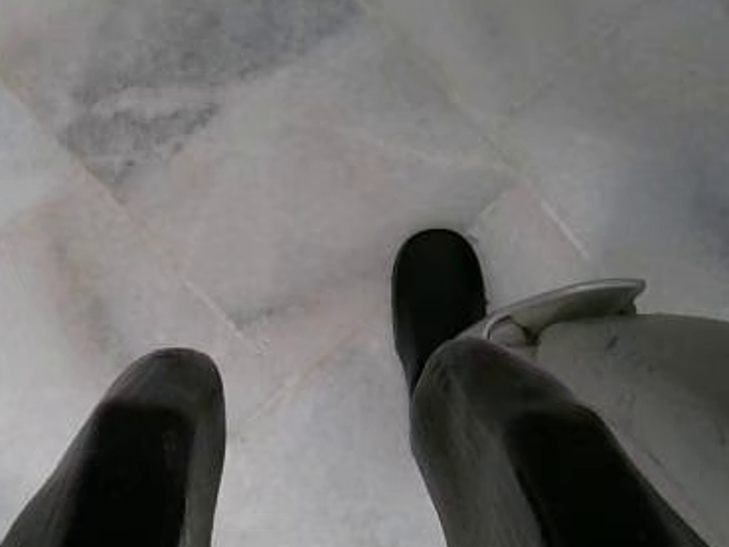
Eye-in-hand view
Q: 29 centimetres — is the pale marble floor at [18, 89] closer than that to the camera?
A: no
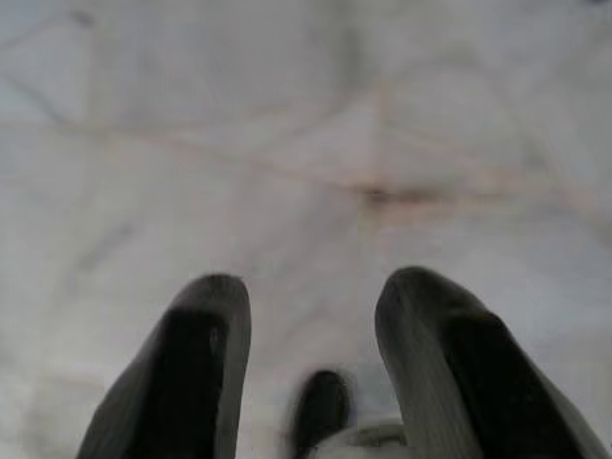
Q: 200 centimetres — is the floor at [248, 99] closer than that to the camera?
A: yes
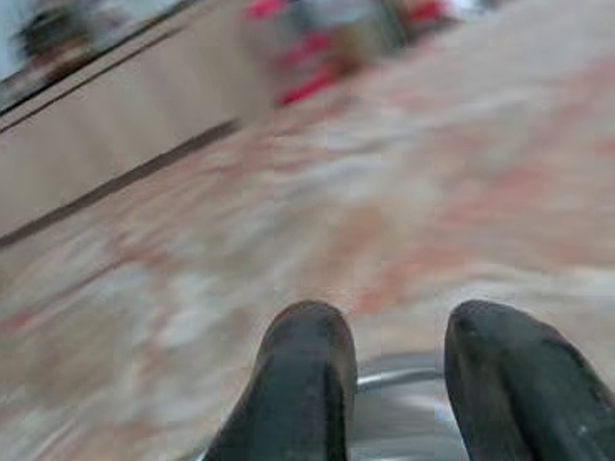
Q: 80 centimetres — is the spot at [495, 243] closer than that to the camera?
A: yes
